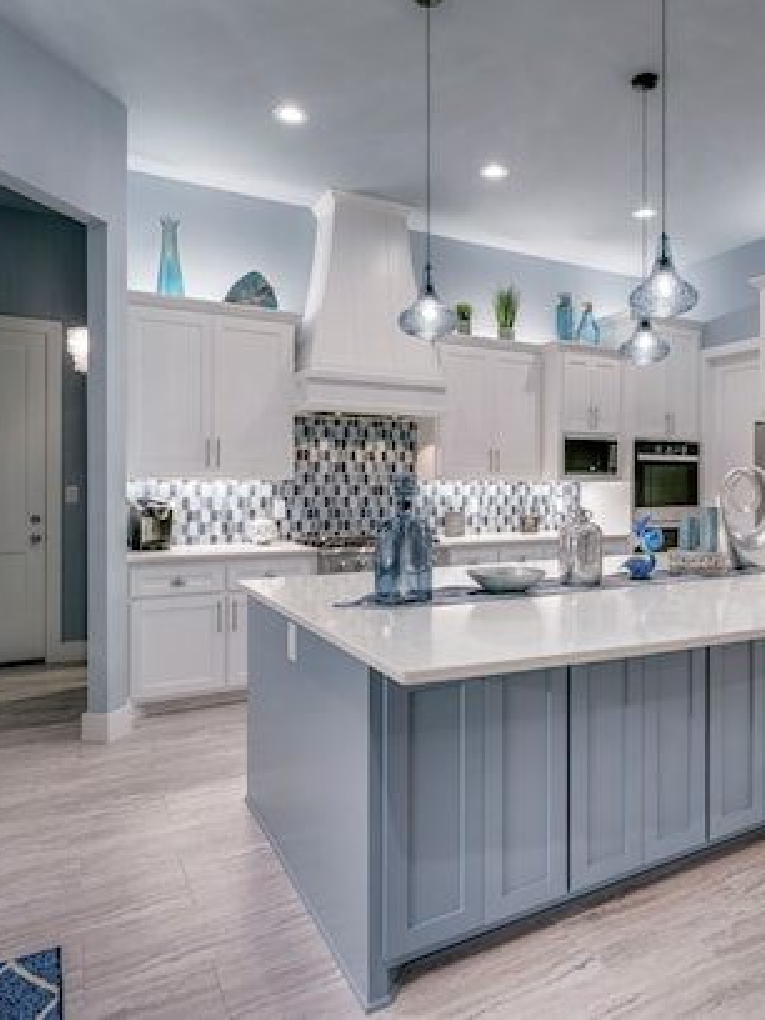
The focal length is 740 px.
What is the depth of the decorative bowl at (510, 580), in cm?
249.6
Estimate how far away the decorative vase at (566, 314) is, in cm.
582.0
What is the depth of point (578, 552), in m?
2.72
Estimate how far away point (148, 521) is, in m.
4.17
